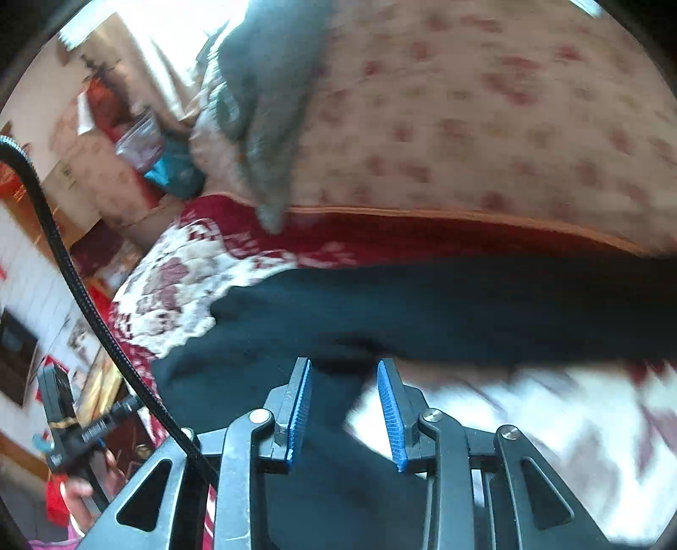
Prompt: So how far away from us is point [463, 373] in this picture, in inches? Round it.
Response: 7

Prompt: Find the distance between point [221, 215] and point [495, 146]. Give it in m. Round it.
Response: 0.59

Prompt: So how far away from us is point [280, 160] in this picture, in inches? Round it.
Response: 16

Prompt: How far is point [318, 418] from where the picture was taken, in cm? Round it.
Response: 18

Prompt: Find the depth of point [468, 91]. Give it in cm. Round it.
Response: 19

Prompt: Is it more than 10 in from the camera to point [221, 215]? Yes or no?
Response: Yes.

